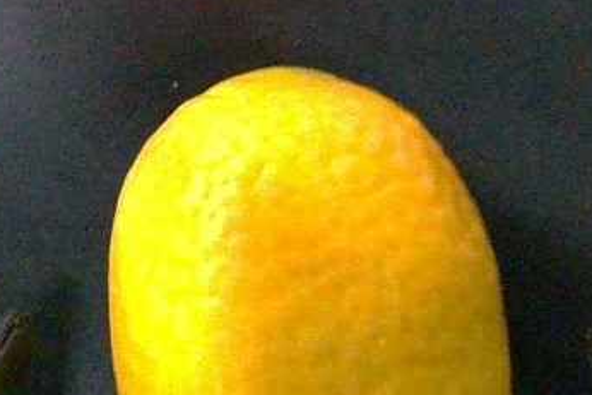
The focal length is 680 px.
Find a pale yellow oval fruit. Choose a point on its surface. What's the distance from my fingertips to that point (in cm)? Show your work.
Where the fingertips would meet: pixel (301, 337), depth ~ 10.0 cm
Pale yellow oval fruit: pixel (308, 317), depth ~ 7.7 cm
Forward = object depth - fingertip depth = 7.7 - 10.0 = -2.3 cm
Right of the fingertips ~ -0.1 cm
Down from the fingertips ~ -0.8 cm
Distance = sqrt(forward**2 + right**2 + down**2) = sqrt((-2.3)**2 + (-0.1)**2 + (-0.8)**2) = 2.4 cm
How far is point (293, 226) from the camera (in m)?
0.080
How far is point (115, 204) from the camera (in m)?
0.128
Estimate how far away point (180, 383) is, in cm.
7.7
